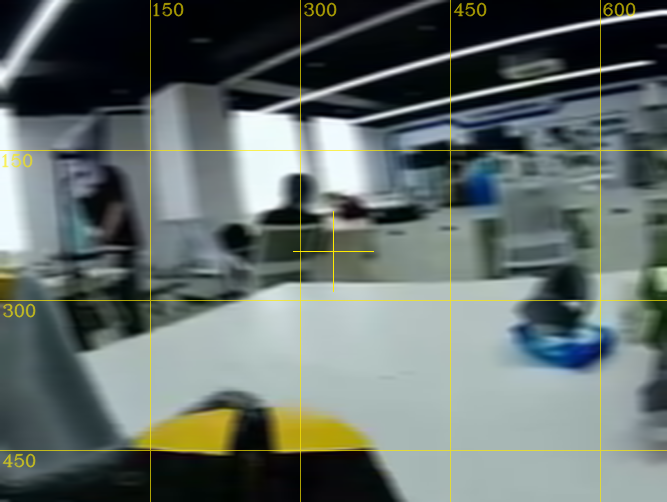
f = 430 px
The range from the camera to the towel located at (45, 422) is 0.19 metres.
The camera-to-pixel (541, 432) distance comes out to 0.42 metres.
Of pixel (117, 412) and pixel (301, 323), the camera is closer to pixel (117, 412).
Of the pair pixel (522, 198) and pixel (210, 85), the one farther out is pixel (210, 85).
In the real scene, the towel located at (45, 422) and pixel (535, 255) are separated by 2.80 metres, point to point.
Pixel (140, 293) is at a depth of 2.61 metres.
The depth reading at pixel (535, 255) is 2.57 metres.
